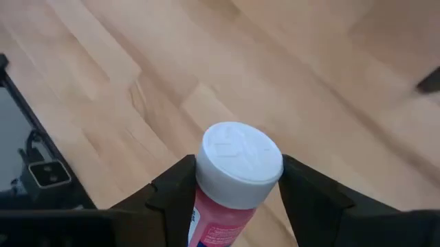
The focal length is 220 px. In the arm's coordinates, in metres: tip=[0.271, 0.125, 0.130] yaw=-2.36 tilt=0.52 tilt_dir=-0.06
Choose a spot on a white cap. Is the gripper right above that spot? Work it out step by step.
White cap: at (240, 158)
Going straight down, the gripper lands at: (239, 162)
Error right in the picture ≈ 0.004 m
Error up in the picture ≈ 0.004 m
Picture right, in the arm's axes = (cos(yaw), sin(yaw)) = (cos(-2.36), sin(-2.36)) = (-0.710, -0.704)
Picture up, in the arm's axes = (-sin(yaw), cos(yaw)) = (0.704, -0.710)
Move = error right × picture right + error up × picture up = 0.004 × (-0.710, -0.704) + 0.004 × (0.704, -0.710) = (0.000, -0.006) m
Goal = tip + move = (0.271, 0.125) + (0.000, -0.006) = (0.271, 0.119) m
Distance to move = √(0.000² + (-0.006)²) = 0.006 m
Lined up (within 0.02 m)? 0.006 < 0.02, so yes
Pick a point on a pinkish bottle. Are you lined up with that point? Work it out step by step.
Pinkish bottle: at (237, 172)
Going straight down, the gripper lands at: (239, 162)
Error right in the picture ≈ 0.005 m
Error up in the picture ≈ -0.001 m
Picture right, in the arm's axes = (cos(yaw), sin(yaw)) = (cos(-2.36), sin(-2.36)) = (-0.710, -0.704)
Picture up, in the arm's axes = (-sin(yaw), cos(yaw)) = (0.704, -0.710)
Move = error right × picture right + error up × picture up = 0.005 × (-0.710, -0.704) + (-0.001) × (0.704, -0.710) = (-0.004, -0.003) m
Goal = tip + move = (0.271, 0.125) + (-0.004, -0.003) = (0.267, 0.122) m
Distance to move = √((-0.004)² + (-0.003)²) = 0.005 m
Lined up (within 0.02 m)? 0.005 < 0.02, so yes
